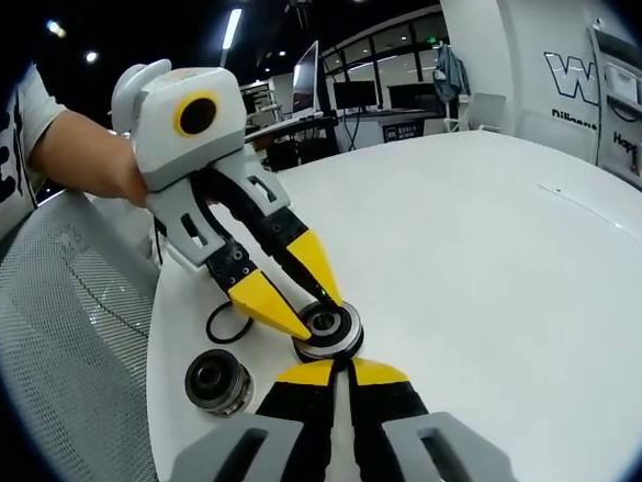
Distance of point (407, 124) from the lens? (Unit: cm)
The camera is 187.2 cm from point (407, 124).

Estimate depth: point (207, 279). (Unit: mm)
Its depth is about 226 mm.

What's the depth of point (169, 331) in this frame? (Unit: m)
Somewhere near 0.169 m.

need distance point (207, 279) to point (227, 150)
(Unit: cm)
Around 15.3 cm, point to point.

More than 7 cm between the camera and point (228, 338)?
Yes

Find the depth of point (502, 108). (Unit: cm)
Around 133.0 cm.

